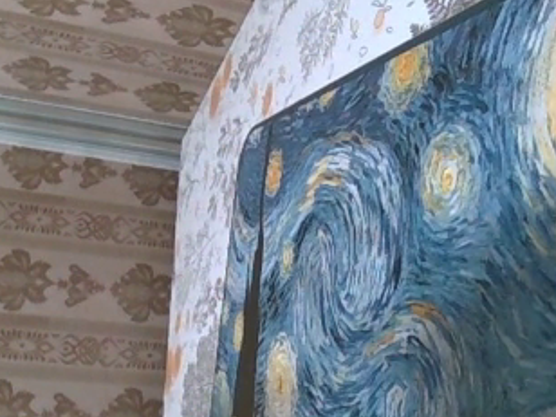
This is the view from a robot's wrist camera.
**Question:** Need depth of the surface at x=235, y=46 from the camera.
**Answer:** 59.3 centimetres

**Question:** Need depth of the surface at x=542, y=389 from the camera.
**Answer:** 7.8 centimetres

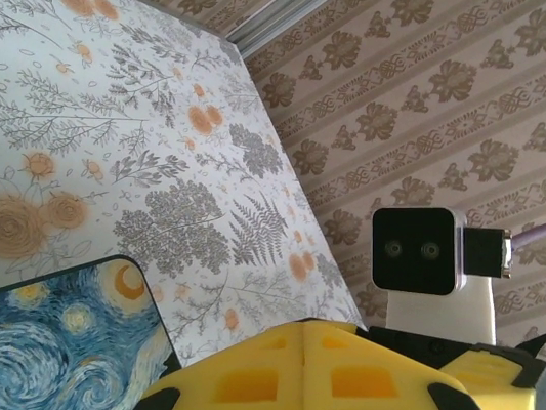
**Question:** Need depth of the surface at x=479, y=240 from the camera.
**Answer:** 17.8 centimetres

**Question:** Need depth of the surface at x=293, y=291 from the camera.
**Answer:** 52.6 centimetres

